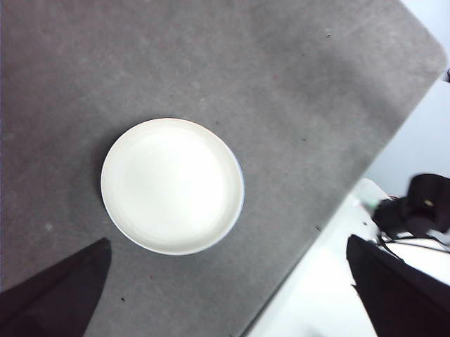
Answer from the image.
[request] Along the gripper's pointing direction, how far is the fingertip plane from the white plate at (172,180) in centimetres? Reply in plain English.
[reply] 33.8 centimetres or so.
[request] left/right distance from the fingertips to the white plate
Report lengths in centimetres. Reply in plain English.
[reply] Roughly 8.8 centimetres left for the white plate.
